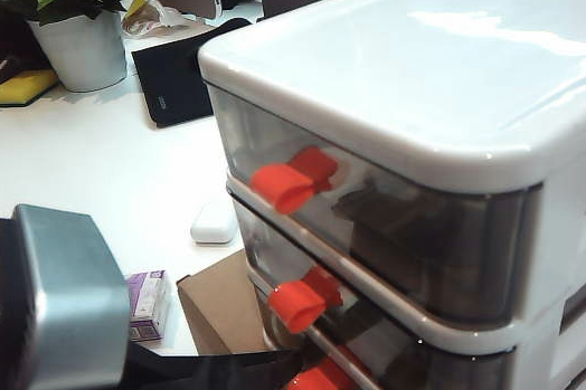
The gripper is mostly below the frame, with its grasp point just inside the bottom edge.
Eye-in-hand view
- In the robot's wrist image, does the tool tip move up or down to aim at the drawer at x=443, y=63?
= up
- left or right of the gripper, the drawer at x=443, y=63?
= right
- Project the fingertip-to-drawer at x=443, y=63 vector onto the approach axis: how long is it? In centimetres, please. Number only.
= 8.2
